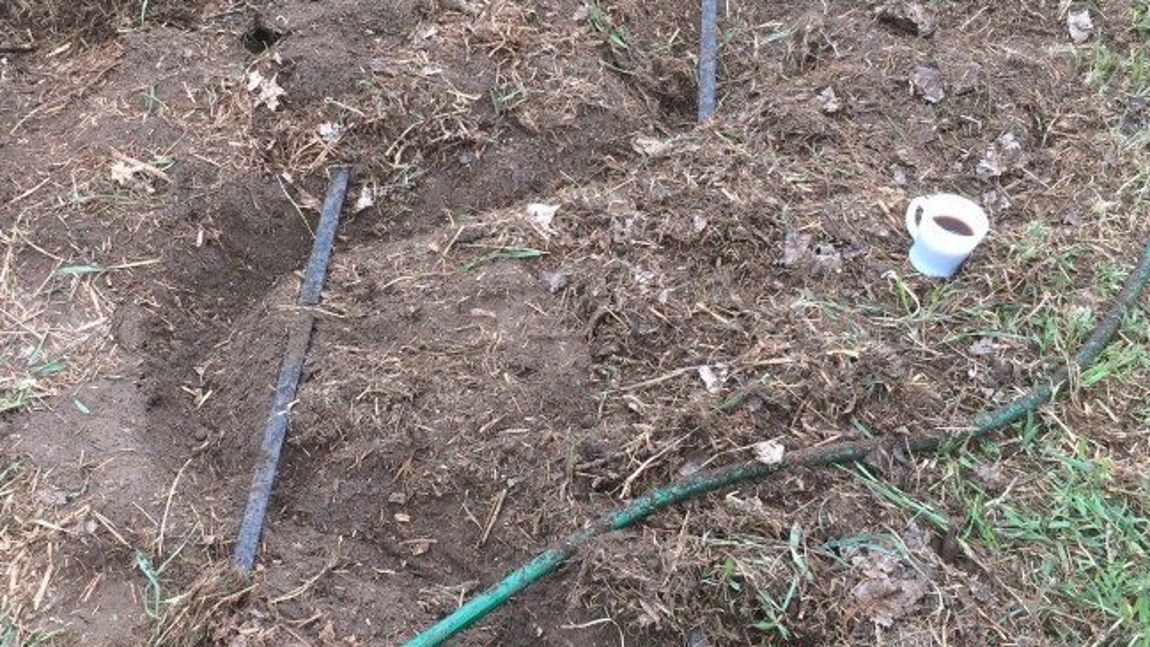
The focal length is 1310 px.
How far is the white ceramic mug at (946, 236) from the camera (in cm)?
271.5
